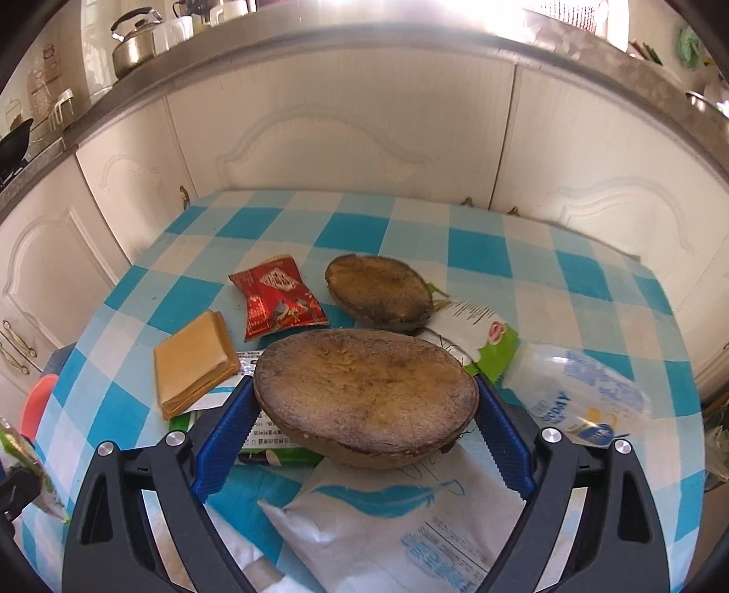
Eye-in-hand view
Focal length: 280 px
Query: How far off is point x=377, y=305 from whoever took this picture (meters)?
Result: ~0.16 m
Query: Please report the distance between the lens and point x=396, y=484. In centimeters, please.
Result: ~9 cm
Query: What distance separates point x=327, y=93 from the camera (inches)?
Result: ~9 in
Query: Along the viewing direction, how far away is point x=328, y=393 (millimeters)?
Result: ~92 mm
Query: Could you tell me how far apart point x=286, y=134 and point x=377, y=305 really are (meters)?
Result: ~0.23 m
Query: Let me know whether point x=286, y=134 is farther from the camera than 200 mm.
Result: yes
